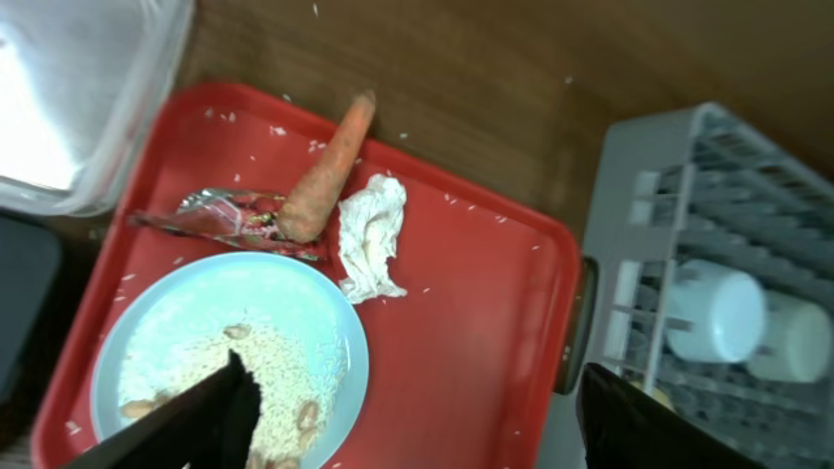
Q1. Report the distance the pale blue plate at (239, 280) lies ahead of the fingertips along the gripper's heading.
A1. 195 mm

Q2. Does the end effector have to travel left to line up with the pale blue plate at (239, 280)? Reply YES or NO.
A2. YES

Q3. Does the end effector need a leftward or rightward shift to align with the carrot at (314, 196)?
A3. left

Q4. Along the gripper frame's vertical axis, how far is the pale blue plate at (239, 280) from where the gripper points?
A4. down: 95 mm

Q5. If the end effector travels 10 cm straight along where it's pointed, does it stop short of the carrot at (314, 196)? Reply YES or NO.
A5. YES

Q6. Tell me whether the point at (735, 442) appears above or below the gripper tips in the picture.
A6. below

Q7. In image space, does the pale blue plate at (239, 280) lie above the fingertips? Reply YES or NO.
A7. YES

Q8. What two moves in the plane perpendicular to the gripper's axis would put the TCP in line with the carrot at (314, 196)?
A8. left: 75 mm / down: 38 mm

